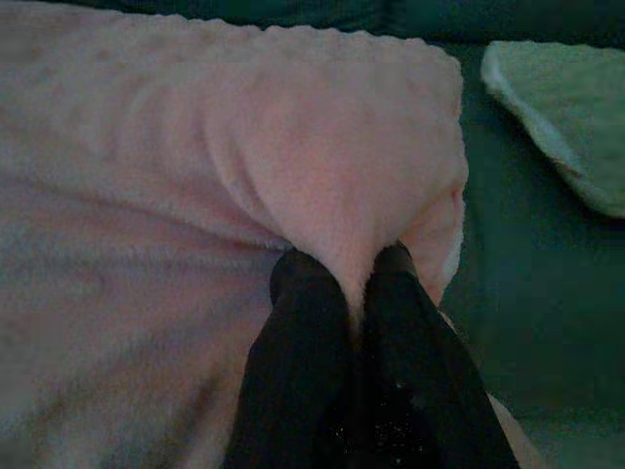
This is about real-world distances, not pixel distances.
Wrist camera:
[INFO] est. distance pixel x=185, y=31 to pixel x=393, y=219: 5.2 inches
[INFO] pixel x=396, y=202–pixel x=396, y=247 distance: 0.5 inches
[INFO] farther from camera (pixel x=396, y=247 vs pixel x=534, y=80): Pixel x=534, y=80
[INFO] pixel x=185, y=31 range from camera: 6.4 inches
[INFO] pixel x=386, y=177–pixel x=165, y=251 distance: 2.2 inches
